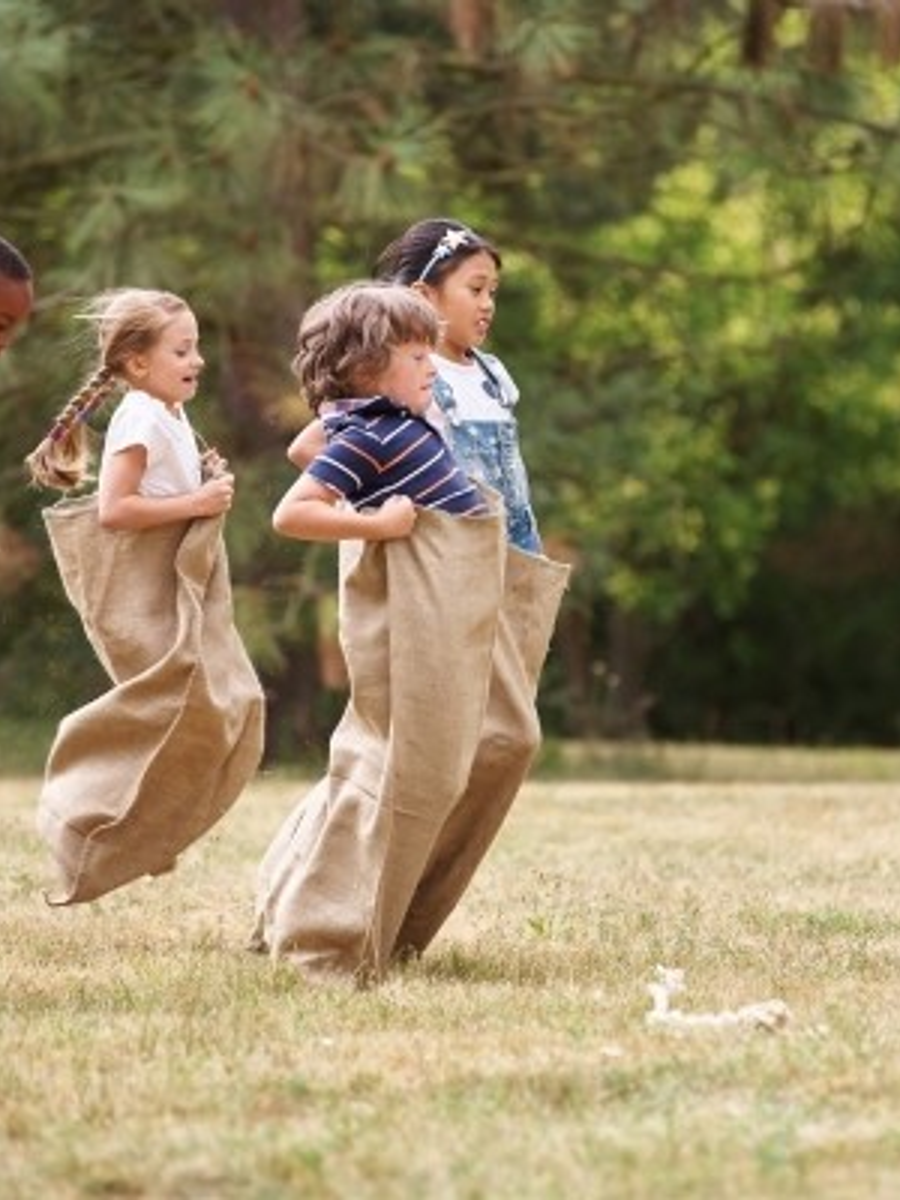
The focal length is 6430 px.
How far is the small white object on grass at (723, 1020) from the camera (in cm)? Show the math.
Endpoints: (647, 996), (790, 1016)
Physical span ≈ 29.4 cm
Span in pixels = √((790 - 647)² + (1016 - 996)²) = 144 px
Depth = focal length · physical span / span in pixels = 6430 · 29.4 / 144 = 1312.8 cm
